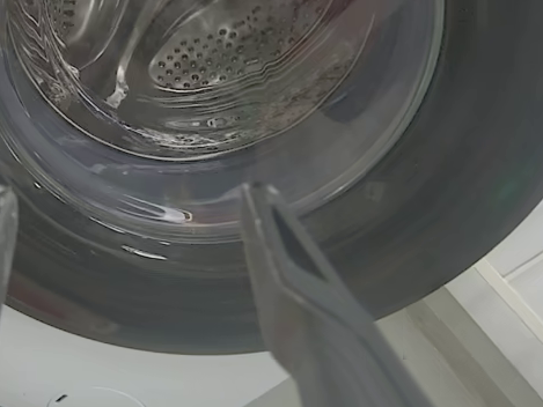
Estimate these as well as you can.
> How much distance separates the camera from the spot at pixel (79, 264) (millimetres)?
429 millimetres
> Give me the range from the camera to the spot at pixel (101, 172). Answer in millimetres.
447 millimetres
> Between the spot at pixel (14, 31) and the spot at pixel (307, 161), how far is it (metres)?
0.246 metres
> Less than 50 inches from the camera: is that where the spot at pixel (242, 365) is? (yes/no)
yes
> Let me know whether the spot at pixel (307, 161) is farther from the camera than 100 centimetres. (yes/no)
no
